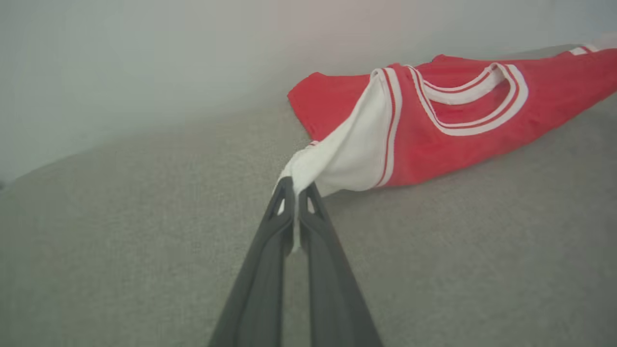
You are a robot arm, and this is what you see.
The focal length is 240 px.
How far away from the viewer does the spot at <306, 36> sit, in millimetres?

Roughly 439 mm from the viewpoint.

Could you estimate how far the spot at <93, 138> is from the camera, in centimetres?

I'd say 48 cm.

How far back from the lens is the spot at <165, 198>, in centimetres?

Around 24 cm.

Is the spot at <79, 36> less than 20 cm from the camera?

no

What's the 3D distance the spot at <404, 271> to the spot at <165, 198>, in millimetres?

~230 mm

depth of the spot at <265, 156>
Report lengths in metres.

Estimated at 0.27 m.

